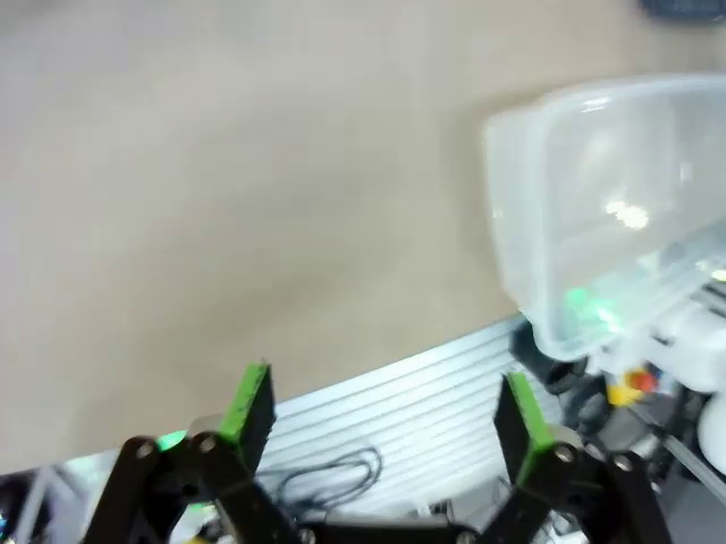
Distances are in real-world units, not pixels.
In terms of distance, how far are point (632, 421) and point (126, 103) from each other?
104.5 cm

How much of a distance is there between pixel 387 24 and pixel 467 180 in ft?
0.484

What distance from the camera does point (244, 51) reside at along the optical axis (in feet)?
0.847

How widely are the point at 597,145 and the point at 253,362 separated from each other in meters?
0.397

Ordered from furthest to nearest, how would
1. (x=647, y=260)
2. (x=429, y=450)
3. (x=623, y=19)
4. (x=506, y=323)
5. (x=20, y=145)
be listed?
(x=429, y=450), (x=506, y=323), (x=647, y=260), (x=623, y=19), (x=20, y=145)

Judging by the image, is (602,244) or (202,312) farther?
(602,244)

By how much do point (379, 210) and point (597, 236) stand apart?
255mm

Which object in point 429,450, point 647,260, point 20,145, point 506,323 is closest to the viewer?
point 20,145

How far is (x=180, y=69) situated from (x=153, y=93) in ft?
0.086

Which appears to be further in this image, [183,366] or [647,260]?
[647,260]

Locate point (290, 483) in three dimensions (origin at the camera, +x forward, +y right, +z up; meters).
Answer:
(0.603, -0.117, -0.333)

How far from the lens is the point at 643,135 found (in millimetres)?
372

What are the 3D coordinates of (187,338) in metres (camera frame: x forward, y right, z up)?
(0.326, -0.149, -0.051)

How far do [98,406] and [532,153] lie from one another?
0.424m

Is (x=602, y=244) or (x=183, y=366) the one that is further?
(x=602, y=244)

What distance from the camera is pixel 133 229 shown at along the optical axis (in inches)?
11.12

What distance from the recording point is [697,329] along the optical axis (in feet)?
1.372

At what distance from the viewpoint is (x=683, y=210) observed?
43.3 centimetres

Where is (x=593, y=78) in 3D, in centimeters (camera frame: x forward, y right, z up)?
(33.3, 23.1, 20.0)

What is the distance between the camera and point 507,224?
0.343 meters

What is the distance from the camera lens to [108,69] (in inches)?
9.22

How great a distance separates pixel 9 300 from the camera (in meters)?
0.267

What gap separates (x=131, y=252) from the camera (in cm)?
28.8
